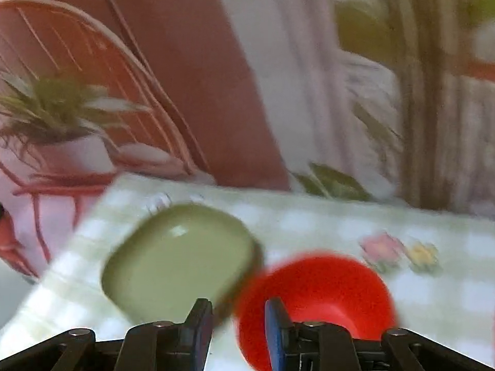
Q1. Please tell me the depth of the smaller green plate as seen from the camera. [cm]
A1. Roughly 41.1 centimetres

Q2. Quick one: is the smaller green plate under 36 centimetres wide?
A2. Yes

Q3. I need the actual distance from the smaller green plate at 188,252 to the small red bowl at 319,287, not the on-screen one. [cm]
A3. Roughly 15.6 centimetres

